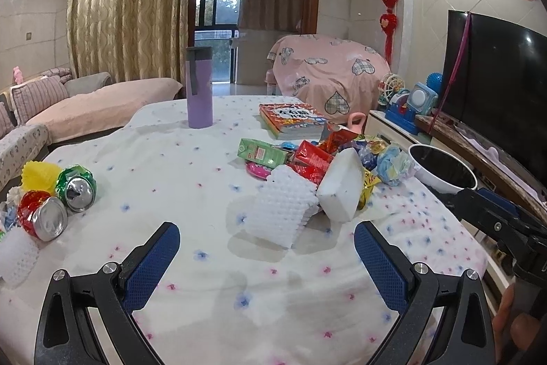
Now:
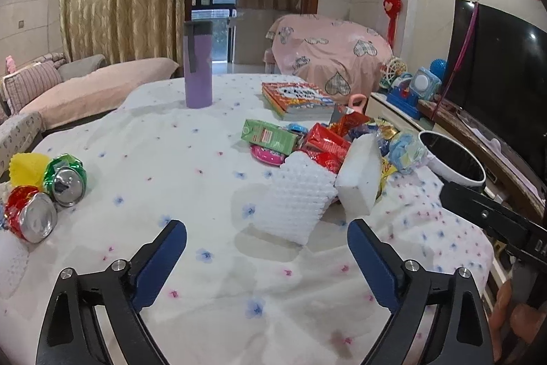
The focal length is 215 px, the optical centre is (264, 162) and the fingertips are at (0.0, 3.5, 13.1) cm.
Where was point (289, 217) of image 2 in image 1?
[275, 222]
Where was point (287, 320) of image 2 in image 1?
[272, 313]
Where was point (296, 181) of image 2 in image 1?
[280, 190]
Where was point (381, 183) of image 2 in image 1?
[365, 193]
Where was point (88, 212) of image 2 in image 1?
[97, 217]
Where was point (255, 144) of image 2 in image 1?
[250, 160]
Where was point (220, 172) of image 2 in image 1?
[218, 185]
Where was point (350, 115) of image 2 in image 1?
[338, 132]
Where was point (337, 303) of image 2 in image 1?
[319, 300]
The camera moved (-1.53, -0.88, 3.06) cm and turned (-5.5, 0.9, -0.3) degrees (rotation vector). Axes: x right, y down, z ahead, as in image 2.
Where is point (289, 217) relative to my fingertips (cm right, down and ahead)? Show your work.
Match in image 1: (275, 222)
Lens distortion: small
Corrected for the turn = (275, 222) rotated by (5.5, -0.9, 0.3) degrees = (271, 200)
Disparity in x = 271 - 289 = -18 px
Pixels from centre = 271 - 264 = 7 px
Depth = (focal length × move right - pixels from centre × move ahead) / disparity = (215 × (-1.53) - 7 × 3.06) / (-18) = (-328.95 - 21.42) / (-18) = -350.37 / (-18) = 19.5 cm
Right of the camera = (x - centre x) × depth / focal length = (289 - 264) × 19.5 / 215 = 2.3 cm
Down from the camera = (y - centre y) × depth / focal length = (217 - 162) × 19.5 / 215 = 5.0 cm
From the fingertips = (right, down, depth) - fingertips = (2.3, 5.0, 19.5) - (0.0, 3.5, 13.1) = (2.3, 1.5, 6.4) cm
Would the fingertips close on that exact spot? no
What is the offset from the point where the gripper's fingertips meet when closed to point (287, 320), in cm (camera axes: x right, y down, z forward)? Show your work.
Match in image 1: (272, 313)
Lens distortion: too large to triangulate
Estimated depth ≈ 13.6 cm
Right of the camera ≈ 1.8 cm
Down from the camera ≈ 12.7 cm
From the fingertips = (right, down, depth) - fingertips = (1.8, 12.7, 13.6) - (0.0, 3.5, 13.1) = (1.8, 9.2, 0.5) cm
Would the fingertips close on that exact spot? no
